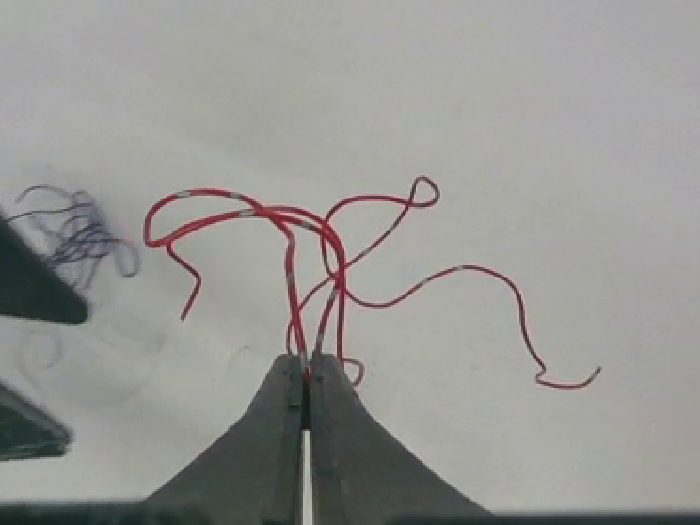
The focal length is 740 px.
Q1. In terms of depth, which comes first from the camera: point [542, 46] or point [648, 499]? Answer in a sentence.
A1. Looking at point [542, 46] and point [648, 499], the camera sits closer to point [648, 499].

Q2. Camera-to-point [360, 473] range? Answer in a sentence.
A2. The z-distance from the camera to point [360, 473] is 0.085 m.

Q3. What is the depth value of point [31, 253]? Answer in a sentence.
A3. The camera sees point [31, 253] at a depth of 0.341 m.

